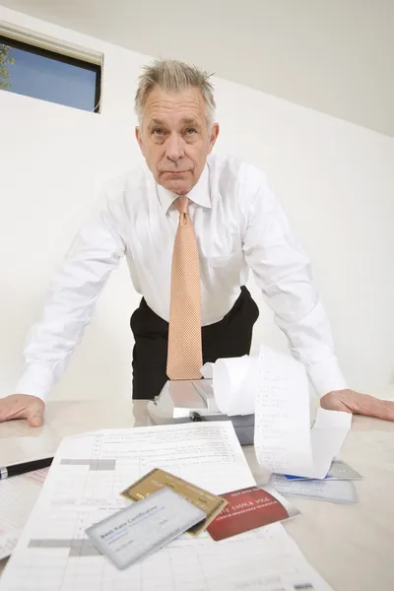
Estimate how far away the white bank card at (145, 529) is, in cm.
38.9
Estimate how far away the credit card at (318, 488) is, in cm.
52.5
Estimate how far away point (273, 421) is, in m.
0.575
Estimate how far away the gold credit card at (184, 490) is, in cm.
45.4
